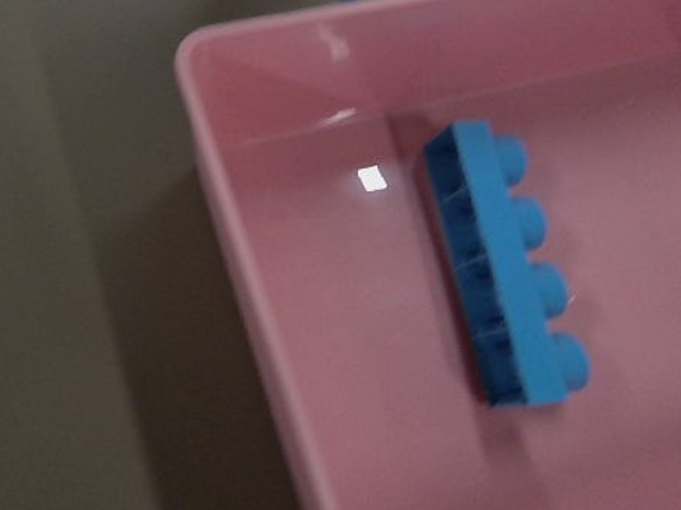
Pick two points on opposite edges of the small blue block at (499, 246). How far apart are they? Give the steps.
Real span: about 12.5 cm
Edge pixels: (464, 121), (544, 403)
Apparent span = sqrt((544 - 464)^2 + (403 - 121)^2) = 293 px
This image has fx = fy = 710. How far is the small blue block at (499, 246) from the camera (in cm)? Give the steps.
Distance = focal length * real span / apparent span = 710 * 12.5 / 293 = 30.3 cm
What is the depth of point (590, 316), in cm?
33.6
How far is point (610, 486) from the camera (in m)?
0.313
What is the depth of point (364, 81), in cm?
31.6
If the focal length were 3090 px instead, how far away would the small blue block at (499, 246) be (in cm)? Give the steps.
Distance = focal length * real span / apparent span = 3090 * 12.5 / 293 = 131.8 cm
